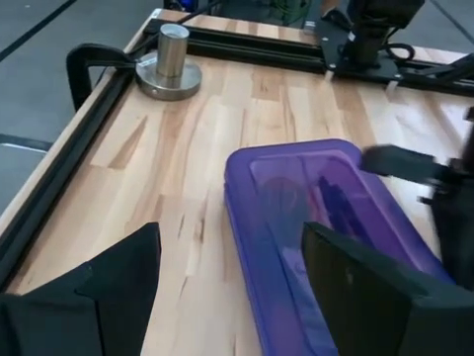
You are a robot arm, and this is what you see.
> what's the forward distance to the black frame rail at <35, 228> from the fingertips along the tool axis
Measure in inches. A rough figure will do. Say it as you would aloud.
Six inches.
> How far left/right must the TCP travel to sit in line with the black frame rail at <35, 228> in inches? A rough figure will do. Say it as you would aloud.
Seven inches to the left.
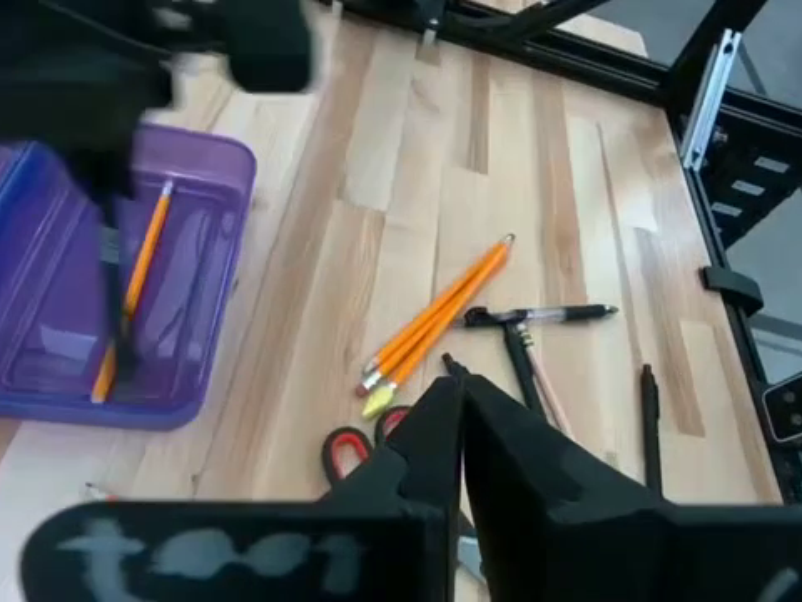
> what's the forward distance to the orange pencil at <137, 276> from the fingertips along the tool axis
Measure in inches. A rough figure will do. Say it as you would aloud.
Nine inches.
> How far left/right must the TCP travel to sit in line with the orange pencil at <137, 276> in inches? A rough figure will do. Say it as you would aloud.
Eight inches to the left.
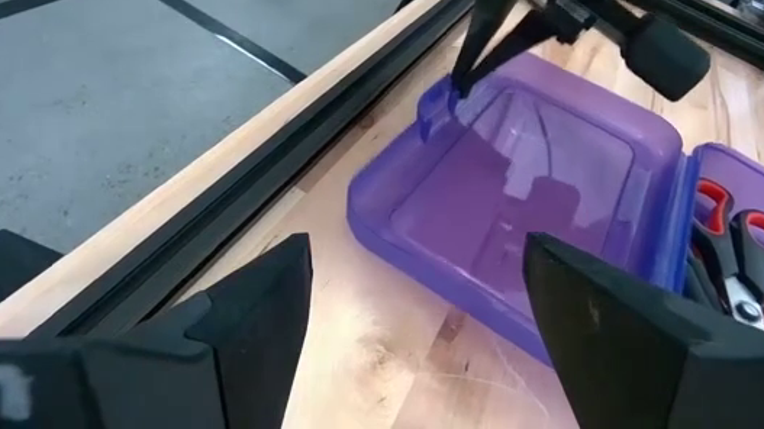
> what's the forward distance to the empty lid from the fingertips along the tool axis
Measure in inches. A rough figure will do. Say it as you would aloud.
Six inches.
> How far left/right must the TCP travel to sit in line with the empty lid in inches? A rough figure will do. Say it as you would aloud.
Three inches to the right.
